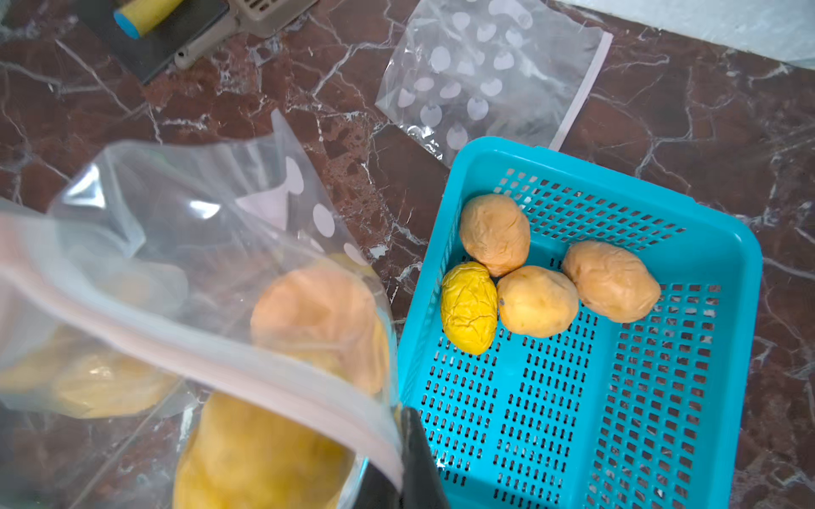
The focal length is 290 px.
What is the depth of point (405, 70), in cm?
34.3
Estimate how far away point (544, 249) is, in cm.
33.8
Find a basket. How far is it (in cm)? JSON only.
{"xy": [618, 419], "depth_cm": 28.6}
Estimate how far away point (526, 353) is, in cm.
32.1
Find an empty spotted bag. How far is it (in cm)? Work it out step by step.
Position in the image: (484, 74)
Edge pixels: (401, 39), (574, 120)
Size in pixels = sqrt((574 - 401)^2 + (120 - 39)^2) = 191 px
Actual size ≈ 23.2 cm
Depth = focal length * actual size / size in pixels = 290 * 23.2 / 191 = 35.2 cm
